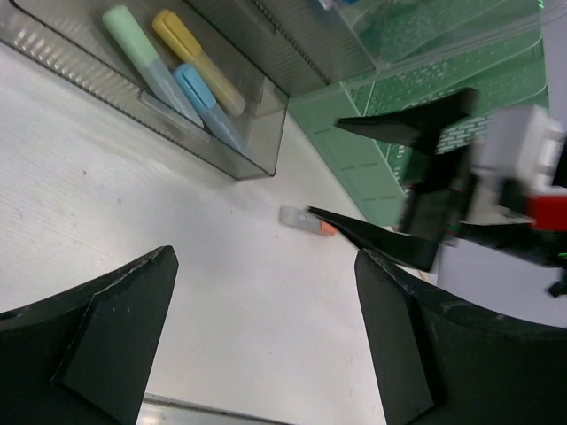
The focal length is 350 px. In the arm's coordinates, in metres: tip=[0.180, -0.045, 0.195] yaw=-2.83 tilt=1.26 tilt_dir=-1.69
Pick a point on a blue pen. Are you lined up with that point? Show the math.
Blue pen: at (186, 74)
Spot straight below the gripper: (79, 261)
Offset right in the image ≈ 0.064 m
Offset up in the image ≈ 0.170 m
Image right, in the arm's axes = (cos(yaw), sin(yaw)) = (cos(-2.83), sin(-2.83)) = (-0.952, -0.307)
Image up, in the arm's axes = (-sin(yaw), cos(yaw)) = (0.307, -0.952)
Move = offset right · image right + offset up · image up = 0.064 · (-0.952, -0.307) + 0.170 · (0.307, -0.952) = (-0.009, -0.181) m
New position = tip + move = (0.180, -0.045) + (-0.009, -0.181) = (0.171, -0.226) m
Length of the move = √((-0.009)² + (-0.181)²) = 0.181 m
Lined up (within 0.02 m)? 0.181 ≥ 0.02, so no
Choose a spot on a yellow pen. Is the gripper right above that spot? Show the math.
Yellow pen: at (168, 26)
Spot straight below the gripper: (79, 261)
Offset right in the image ≈ 0.041 m
Offset up in the image ≈ 0.206 m
Image right, in the arm's axes = (cos(yaw), sin(yaw)) = (cos(-2.83), sin(-2.83)) = (-0.952, -0.307)
Image up, in the arm's axes = (-sin(yaw), cos(yaw)) = (0.307, -0.952)
Move = offset right · image right + offset up · image up = 0.041 · (-0.952, -0.307) + 0.206 · (0.307, -0.952) = (0.024, -0.209) m
New position = tip + move = (0.180, -0.045) + (0.024, -0.209) = (0.204, -0.254) m
Length of the move = √(0.024² + (-0.209)²) = 0.210 m
Lined up (within 0.02 m)? 0.210 ≥ 0.02, so no
